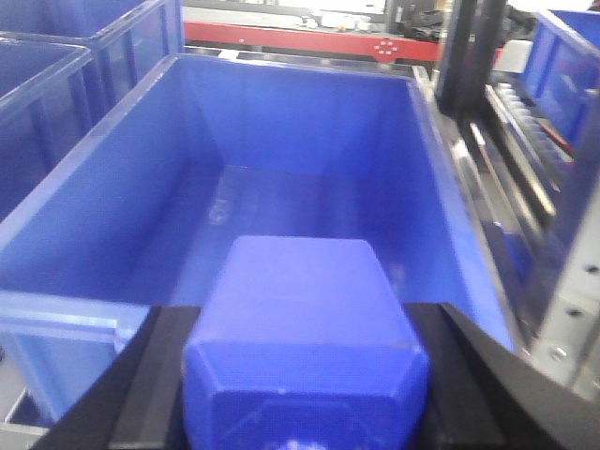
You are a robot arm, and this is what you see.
Could you check which is nearer to the camera, pixel (273,179) or pixel (74,266)? -> pixel (74,266)
I'd like the distance from the camera to pixel (52,94). -> 58.0cm
Could you work out the distance between pixel (379,202) and pixel (74,266)? -> 41.5cm
